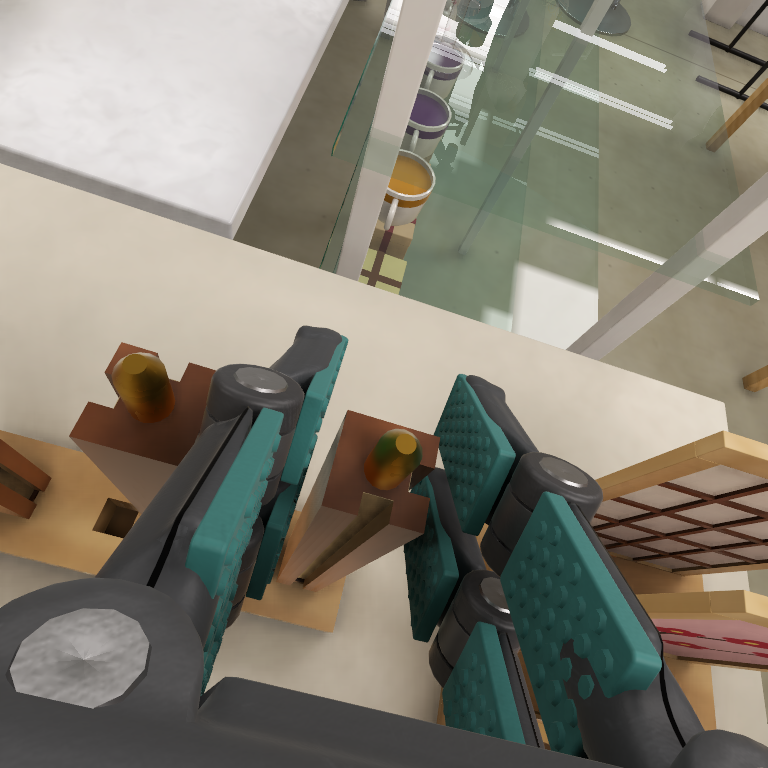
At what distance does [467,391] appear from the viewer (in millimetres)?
126

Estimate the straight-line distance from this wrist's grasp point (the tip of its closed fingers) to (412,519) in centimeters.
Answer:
2.6

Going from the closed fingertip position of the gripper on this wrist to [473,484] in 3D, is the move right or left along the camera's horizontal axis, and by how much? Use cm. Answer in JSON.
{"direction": "right", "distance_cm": 2.1}

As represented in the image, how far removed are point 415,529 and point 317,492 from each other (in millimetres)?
36

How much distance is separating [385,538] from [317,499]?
0.062 feet

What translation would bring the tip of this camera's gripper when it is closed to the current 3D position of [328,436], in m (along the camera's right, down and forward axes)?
(-0.035, 0.015, 0.208)

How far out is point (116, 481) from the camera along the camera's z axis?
4.86 inches

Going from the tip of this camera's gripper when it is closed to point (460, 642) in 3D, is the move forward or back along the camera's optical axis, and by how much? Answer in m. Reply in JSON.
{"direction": "back", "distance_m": 0.028}

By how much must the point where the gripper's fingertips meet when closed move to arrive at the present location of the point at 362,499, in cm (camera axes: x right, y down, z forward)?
(-0.2, 0.5, -1.8)

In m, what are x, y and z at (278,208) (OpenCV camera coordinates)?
(-0.294, -0.489, 1.393)

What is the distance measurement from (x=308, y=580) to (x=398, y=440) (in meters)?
0.18

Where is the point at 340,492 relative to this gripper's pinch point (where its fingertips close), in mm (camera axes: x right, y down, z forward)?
(-7, 2, -24)

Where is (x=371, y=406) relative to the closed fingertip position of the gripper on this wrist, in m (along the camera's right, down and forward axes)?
(-0.007, -0.005, 0.225)

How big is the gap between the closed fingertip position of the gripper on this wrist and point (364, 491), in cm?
2.3

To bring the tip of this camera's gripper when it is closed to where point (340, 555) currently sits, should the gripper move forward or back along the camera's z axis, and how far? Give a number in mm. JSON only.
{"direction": "forward", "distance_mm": 33}

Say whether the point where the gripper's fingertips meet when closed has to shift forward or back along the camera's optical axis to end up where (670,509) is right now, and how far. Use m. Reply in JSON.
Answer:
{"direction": "forward", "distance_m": 0.097}

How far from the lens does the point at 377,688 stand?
27.9cm

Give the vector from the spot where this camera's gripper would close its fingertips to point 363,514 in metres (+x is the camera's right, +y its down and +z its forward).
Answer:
(-0.003, 0.011, -0.007)

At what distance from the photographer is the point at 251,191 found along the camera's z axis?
45.0 cm

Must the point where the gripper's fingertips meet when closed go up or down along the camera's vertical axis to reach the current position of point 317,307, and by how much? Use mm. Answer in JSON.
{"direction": "up", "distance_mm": 78}
